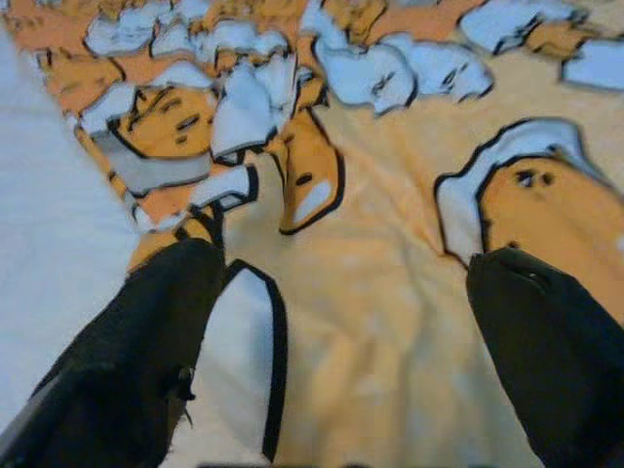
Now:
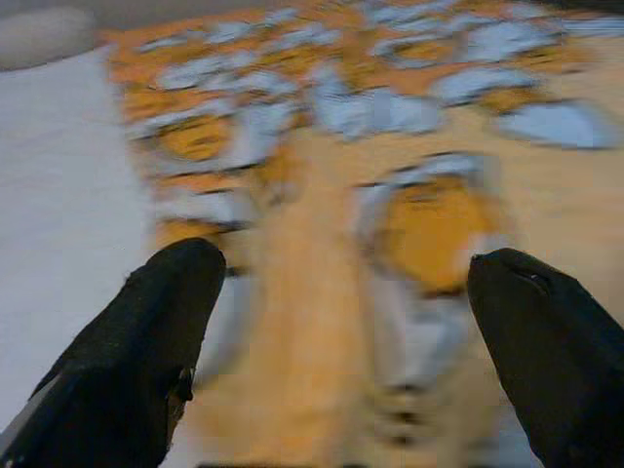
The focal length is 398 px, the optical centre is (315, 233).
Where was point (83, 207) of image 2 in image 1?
[37, 244]
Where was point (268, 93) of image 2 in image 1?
[250, 51]
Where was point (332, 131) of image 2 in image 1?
[358, 101]
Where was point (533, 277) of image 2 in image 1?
on the gripper
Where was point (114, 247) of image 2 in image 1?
hidden
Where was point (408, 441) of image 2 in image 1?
out of view
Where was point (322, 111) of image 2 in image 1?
[334, 74]
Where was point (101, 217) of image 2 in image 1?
[71, 259]
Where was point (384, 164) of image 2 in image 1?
[451, 144]
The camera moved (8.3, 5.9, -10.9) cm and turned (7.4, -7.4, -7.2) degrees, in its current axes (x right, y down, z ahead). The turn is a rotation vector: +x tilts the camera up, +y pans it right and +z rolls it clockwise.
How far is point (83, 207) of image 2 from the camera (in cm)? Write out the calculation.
Same point in image 1: (37, 244)
Lens distortion: small
With the camera's turn undone = (37, 244) rotated by (-7.4, 7.4, 7.2) degrees = (104, 263)
Disparity in y = 263 - 207 = 56 px
Pixels from centre = 263 - 233 = 30 px
Depth = (focal length * move down - pixels from centre * move ahead) / disparity = (398 * 5.9 - 30 * (-10.9)) / 56 = (2348.2 - (-327)) / 56 = 2675.2 / 56 = 47.8 cm
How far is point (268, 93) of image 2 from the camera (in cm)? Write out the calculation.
Same point in image 1: (250, 51)
Lens distortion: small
With the camera's turn undone = (250, 51) rotated by (-7.4, 7.4, 7.2) degrees = (323, 108)
Disparity in x = 323 - 268 = 55 px
Pixels from centre = 323 - 315 = 8 px
Depth = (focal length * move right - pixels from centre * move ahead) / disparity = (398 * 8.3 - 8 * (-10.9)) / 55 = (3303.4 - (-87.2)) / 55 = 3390.6 / 55 = 61.6 cm
